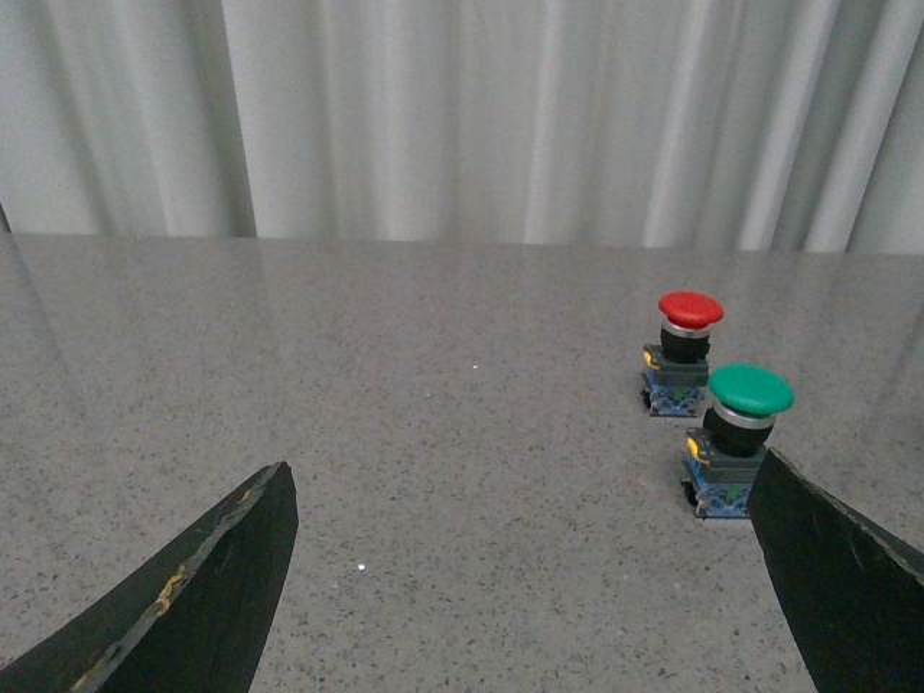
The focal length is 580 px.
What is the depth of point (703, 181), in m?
0.651
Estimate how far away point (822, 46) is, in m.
0.568
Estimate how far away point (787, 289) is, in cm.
57.7
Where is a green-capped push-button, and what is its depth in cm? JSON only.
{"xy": [752, 390], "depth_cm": 27.0}
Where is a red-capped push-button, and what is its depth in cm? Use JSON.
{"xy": [687, 309], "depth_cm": 34.7}
